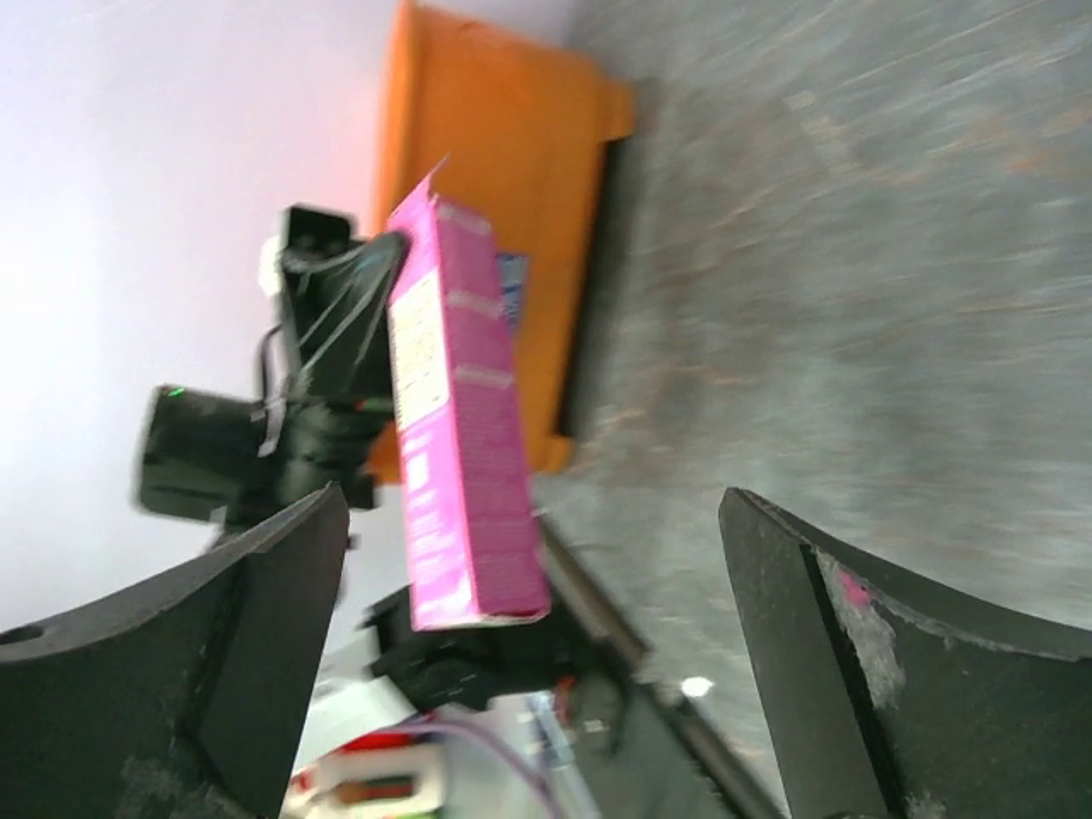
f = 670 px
(1) how long is the pink box actually, not in the image
[cm] A rough figure will do. Just the number.
Solution: 16
(2) how far apart the pink box at column 471, row 529 and the orange tub at column 521, row 115
[cm] A rough figure will do. Just the number.
Solution: 33
